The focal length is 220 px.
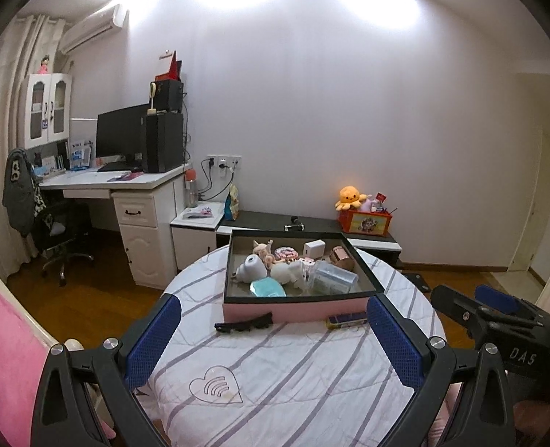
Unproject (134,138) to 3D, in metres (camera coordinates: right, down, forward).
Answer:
(-0.971, -0.598, 1.265)

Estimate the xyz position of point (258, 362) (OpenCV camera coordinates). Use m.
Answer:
(-0.023, 0.196, 0.273)

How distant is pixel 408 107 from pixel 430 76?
39.1 centimetres

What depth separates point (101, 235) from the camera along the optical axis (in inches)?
70.24

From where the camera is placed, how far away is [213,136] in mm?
1428

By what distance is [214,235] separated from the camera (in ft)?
4.235

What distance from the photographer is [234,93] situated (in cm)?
130.8

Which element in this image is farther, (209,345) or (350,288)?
(350,288)

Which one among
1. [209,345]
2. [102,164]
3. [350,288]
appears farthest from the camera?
[102,164]

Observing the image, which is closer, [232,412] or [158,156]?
[232,412]

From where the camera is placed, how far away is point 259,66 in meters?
1.226

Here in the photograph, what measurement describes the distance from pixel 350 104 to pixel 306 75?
350 mm

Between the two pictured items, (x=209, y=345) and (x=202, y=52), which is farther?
(x=202, y=52)

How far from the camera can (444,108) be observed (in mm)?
1212

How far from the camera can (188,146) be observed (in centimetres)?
145.8

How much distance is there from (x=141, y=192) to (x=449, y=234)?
7.913ft

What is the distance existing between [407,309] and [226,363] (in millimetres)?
363

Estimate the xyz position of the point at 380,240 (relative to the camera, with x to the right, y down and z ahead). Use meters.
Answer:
(0.694, 0.107, 1.368)

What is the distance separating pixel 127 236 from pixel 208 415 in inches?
49.70

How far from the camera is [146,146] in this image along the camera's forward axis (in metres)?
1.120

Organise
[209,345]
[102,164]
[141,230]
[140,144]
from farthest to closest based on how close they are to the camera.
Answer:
[102,164], [140,144], [141,230], [209,345]

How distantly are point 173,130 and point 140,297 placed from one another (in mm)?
1096

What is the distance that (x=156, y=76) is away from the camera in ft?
3.370
